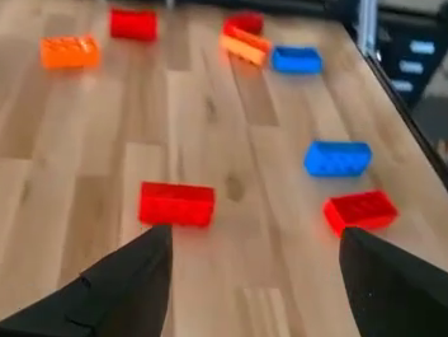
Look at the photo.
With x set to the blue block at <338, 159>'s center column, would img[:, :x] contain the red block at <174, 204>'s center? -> yes
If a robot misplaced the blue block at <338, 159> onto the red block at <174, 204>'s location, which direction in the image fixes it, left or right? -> right
